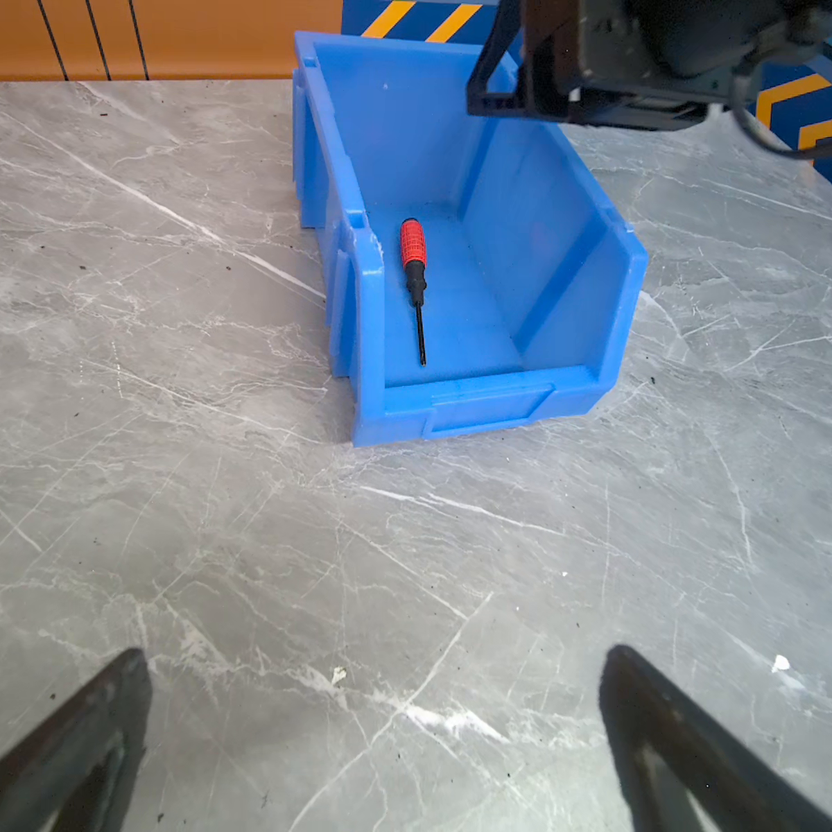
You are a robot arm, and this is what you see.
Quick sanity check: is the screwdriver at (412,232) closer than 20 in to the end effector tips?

yep

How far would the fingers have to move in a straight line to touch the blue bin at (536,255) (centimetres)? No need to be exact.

27

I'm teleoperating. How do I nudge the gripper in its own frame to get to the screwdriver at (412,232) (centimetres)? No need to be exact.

right by 2, up by 4 and forward by 32

